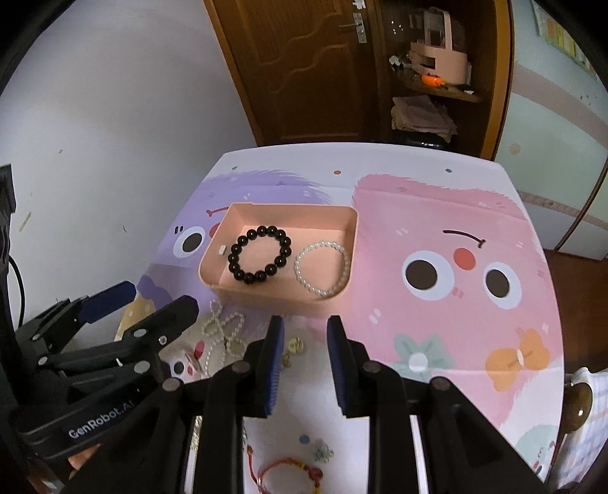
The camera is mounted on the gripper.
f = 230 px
Question: How far would I have to move to get from the surface at (317, 88) to the surface at (350, 300) in a straight line (cm)? Answer in JSON.
Answer: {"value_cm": 134.8}

Question: What is the distance between the camera and the surface at (311, 382) (cm)? Answer in JSON.
Answer: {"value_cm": 21.0}

Question: Does the surface at (159, 378) lie farther from the camera than the surface at (289, 67)? Answer in JSON.
Answer: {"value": false}

